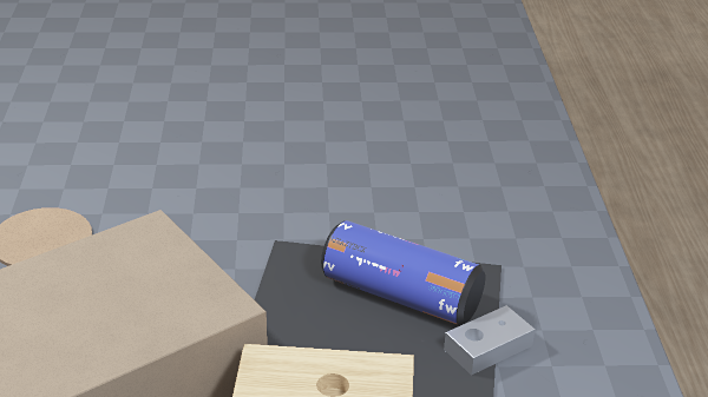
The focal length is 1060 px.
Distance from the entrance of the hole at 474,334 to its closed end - 1.2 centimetres
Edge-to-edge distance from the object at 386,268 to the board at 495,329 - 0.6 centimetres
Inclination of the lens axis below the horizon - 34°
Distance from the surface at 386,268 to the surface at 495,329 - 10.3 centimetres
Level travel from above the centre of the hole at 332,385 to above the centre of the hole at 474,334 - 15.1 centimetres
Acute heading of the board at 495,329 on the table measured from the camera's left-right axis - 34°
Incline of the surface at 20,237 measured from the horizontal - 0°
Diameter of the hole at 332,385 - 2.4 centimetres
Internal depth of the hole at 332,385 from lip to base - 1.4 centimetres
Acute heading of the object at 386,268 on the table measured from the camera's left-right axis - 28°
